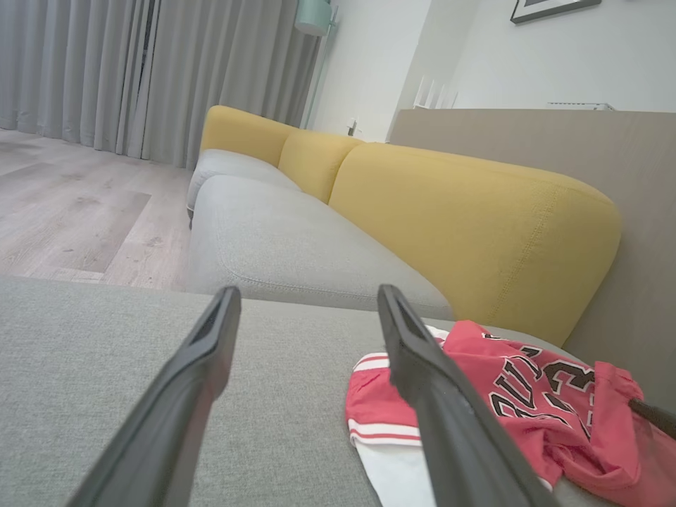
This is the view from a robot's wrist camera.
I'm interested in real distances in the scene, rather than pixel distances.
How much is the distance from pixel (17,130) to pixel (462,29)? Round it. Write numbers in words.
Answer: three hundred fifty-one centimetres
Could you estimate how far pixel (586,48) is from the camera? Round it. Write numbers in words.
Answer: one hundred thirty-four centimetres
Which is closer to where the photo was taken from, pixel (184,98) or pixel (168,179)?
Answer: pixel (168,179)
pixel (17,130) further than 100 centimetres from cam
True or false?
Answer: true
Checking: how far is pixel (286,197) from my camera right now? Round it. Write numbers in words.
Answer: one hundred thirty-two centimetres
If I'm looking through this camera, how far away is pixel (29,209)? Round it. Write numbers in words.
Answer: one hundred thirty-three centimetres
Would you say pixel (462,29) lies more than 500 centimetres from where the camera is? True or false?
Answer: false
